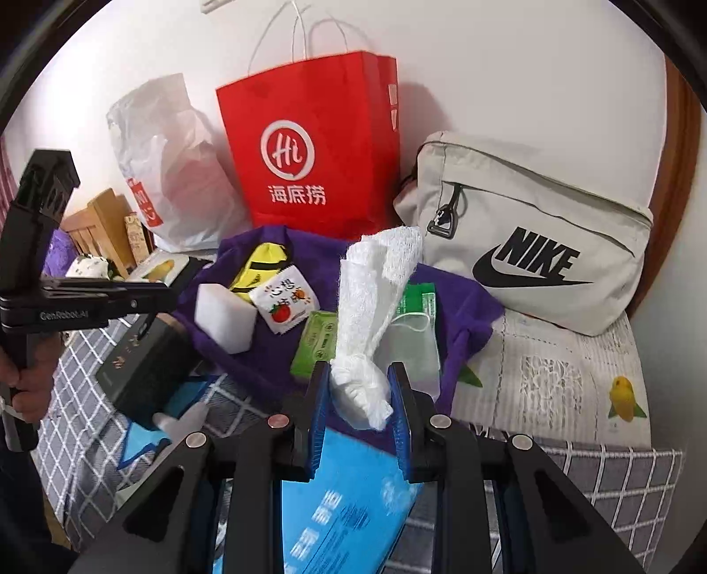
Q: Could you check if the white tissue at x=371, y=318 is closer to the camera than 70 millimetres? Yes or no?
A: no
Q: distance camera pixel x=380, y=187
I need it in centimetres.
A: 32.2 centimetres
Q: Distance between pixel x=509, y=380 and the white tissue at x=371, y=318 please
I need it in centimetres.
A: 20.2 centimetres
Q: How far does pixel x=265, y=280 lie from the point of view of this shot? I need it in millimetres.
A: 318 millimetres
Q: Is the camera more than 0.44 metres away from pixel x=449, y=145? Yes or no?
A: no
